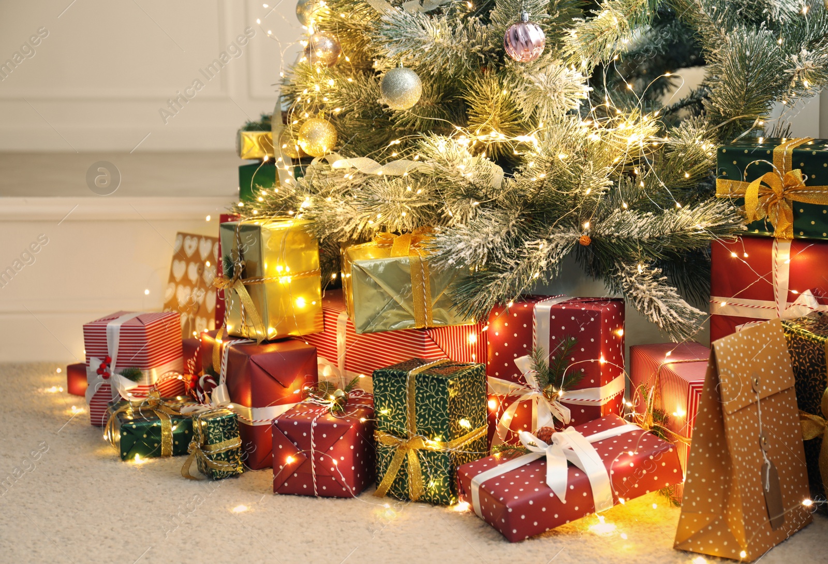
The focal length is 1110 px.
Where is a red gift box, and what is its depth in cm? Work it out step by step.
Location: (566, 483)
Edges: (463, 500), (674, 450)
Apparent span = √((674 - 463)² + (500 - 450)²) = 217 px
Actual span ≈ 25.5 cm
Distance from the camera = focal length · actual span / apparent span = 1110 · 25.5 / 217 = 130.4 cm
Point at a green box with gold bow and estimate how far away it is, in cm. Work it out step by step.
Location: (428, 427)
Edges: (412, 500), (441, 360)
Apparent span = √((441 - 412)² + (500 - 360)²) = 143 px
Actual span ≈ 17.7 cm
Distance from the camera = focal length · actual span / apparent span = 1110 · 17.7 / 143 = 137.4 cm
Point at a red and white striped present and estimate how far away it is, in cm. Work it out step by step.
Location: (385, 345)
Edges: (302, 338), (484, 346)
Apparent span = √((484 - 302)² + (346 - 338)²) = 182 px
Actual span ≈ 25.5 cm
Distance from the camera = focal length · actual span / apparent span = 1110 · 25.5 / 182 = 155.5 cm
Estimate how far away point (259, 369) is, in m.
1.494
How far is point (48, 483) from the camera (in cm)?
145.5
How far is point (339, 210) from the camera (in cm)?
150.0
